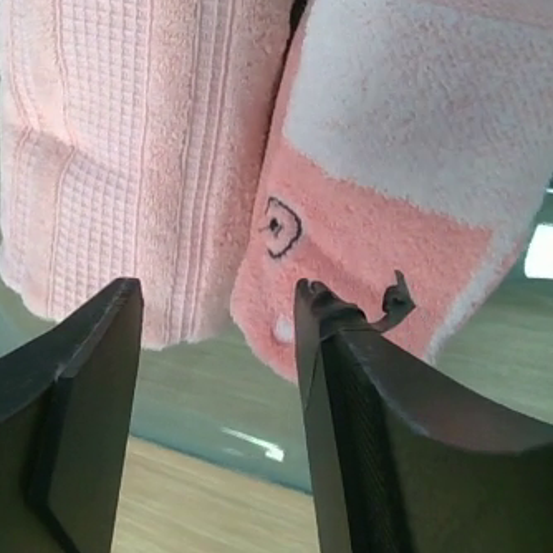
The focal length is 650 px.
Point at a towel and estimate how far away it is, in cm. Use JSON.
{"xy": [444, 72], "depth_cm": 14.8}
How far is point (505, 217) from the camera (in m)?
0.157
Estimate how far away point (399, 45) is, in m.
0.151
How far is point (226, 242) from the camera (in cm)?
21.7
